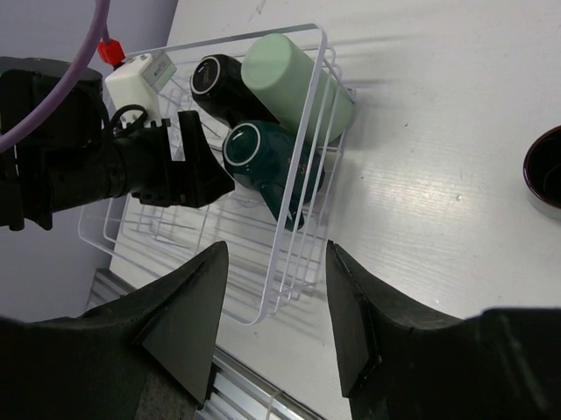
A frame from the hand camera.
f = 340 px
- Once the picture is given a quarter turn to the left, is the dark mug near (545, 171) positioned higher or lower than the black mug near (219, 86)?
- Higher
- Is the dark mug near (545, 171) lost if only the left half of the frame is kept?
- Yes
